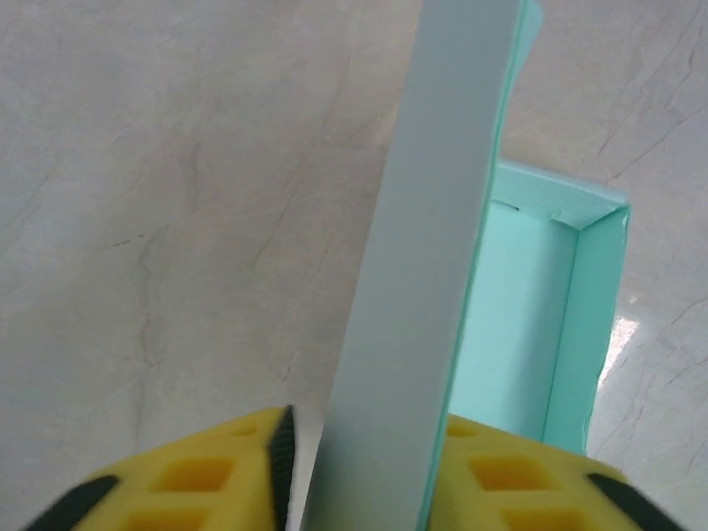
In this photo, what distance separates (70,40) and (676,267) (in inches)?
14.65

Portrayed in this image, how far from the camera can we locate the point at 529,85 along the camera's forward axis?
25.3cm

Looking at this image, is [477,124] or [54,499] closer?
[477,124]

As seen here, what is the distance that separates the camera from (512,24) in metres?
0.072

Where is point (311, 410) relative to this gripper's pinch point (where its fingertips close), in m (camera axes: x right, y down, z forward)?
(-0.020, 0.040, 0.133)

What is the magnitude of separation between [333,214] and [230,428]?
173mm

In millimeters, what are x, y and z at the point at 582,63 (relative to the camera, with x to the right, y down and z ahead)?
(140, -121, 256)

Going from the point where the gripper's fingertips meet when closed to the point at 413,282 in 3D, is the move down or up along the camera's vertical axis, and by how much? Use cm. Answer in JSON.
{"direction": "up", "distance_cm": 3.3}

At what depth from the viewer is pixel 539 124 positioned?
0.821 ft

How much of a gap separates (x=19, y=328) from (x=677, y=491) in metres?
0.357

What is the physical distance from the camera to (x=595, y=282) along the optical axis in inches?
8.57

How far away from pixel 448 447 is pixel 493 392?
17.1cm

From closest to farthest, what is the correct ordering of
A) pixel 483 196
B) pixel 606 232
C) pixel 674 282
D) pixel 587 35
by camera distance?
1. pixel 483 196
2. pixel 606 232
3. pixel 674 282
4. pixel 587 35

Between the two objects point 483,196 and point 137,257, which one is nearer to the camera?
point 483,196

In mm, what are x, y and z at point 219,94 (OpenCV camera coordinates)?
(-74, -100, 250)

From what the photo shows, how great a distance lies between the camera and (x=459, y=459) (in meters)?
0.067

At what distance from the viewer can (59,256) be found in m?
0.235

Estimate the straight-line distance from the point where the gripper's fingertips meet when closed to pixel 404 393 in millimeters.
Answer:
31

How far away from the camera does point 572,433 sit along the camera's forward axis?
0.682ft

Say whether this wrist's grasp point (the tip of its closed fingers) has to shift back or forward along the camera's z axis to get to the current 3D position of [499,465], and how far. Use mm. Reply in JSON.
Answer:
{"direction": "back", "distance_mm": 23}

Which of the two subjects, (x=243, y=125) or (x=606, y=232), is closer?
(x=606, y=232)

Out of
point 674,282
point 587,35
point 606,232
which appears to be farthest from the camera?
point 587,35

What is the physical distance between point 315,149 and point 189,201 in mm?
76

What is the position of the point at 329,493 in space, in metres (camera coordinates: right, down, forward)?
(-0.003, 0.039, 0.073)

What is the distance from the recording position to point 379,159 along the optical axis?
24.6 cm

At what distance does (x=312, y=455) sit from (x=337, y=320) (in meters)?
0.070

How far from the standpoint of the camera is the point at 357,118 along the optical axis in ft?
0.817
